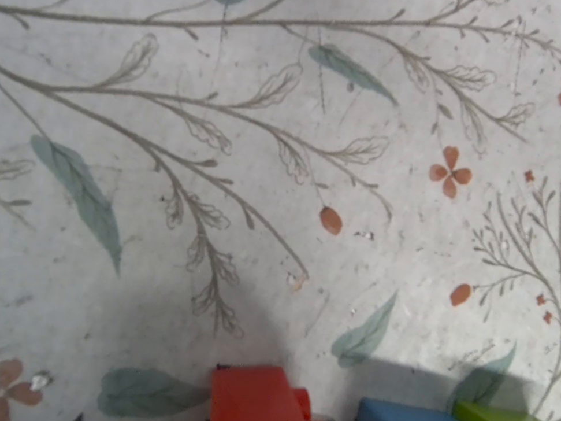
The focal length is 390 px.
> Along the viewing direction, how far away is the surface at (274, 208) (m)?
About 0.106 m.
> Determine the distance from the surface at (6, 158) to the surface at (325, 380). Report lengths in m.
Looks like 0.098 m.
> How much distance separates the camera from the surface at (325, 380) (m)?
The depth is 0.111 m.
> Is the surface at (518, 370) more remote from the camera than the surface at (164, 81)? True or false?
True.
> Is distance camera to the surface at (220, 70) smaller than 0.04 m? True or false?
False.
> How far away from the viewer does the surface at (6, 158) sit (m)?
I'd say 0.088 m.
> From the camera, how far is the surface at (196, 191) (m)?
The depth is 0.100 m.
